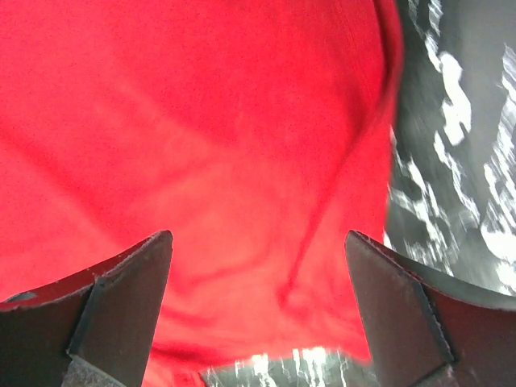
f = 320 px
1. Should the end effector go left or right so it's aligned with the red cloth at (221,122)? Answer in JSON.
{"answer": "left"}
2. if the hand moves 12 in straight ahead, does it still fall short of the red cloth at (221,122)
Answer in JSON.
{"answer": false}
